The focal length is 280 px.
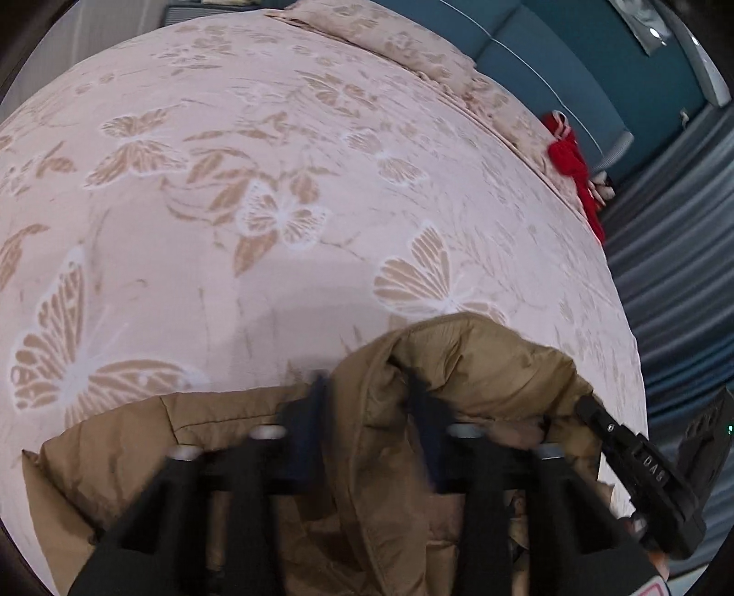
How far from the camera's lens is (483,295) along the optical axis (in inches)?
10.67

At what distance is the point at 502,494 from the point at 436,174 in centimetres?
37.0

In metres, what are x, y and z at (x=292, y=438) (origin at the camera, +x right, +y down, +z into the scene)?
(-0.023, 0.039, 0.076)

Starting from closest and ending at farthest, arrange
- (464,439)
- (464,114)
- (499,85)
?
(464,439)
(464,114)
(499,85)

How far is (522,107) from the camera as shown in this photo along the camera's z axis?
2.483ft

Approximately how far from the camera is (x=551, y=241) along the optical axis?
507mm

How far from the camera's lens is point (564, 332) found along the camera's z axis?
1.142 feet

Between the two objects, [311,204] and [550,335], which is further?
[550,335]

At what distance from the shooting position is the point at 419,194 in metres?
0.294

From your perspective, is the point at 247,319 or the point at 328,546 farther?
the point at 247,319

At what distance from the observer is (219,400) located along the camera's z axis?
11.2 centimetres

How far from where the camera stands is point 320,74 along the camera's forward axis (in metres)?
0.350

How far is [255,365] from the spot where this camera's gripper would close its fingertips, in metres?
0.062

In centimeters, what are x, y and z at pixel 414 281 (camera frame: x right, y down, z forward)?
(3.7, -2.1, 22.9)

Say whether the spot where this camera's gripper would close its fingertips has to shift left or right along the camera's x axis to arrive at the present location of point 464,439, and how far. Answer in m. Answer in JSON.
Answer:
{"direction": "right", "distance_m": 0.027}

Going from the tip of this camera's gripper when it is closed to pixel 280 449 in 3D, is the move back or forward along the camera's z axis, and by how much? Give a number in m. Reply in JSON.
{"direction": "back", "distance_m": 0.059}

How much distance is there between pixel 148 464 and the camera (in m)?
0.076

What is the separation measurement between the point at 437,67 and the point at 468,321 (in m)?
0.919

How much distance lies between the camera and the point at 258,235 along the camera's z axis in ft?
0.577

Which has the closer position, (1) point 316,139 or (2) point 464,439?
(2) point 464,439

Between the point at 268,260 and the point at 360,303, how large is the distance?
0.068m

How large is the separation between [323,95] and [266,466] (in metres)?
0.419

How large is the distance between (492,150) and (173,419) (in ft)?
2.560

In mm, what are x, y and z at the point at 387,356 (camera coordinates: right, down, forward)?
(7, 19, 110)

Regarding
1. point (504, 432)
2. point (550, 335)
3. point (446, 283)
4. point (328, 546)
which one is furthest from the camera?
point (550, 335)

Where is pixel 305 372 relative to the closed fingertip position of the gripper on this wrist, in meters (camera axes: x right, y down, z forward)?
(-0.036, 0.002, 0.024)

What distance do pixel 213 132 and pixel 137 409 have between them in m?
0.231
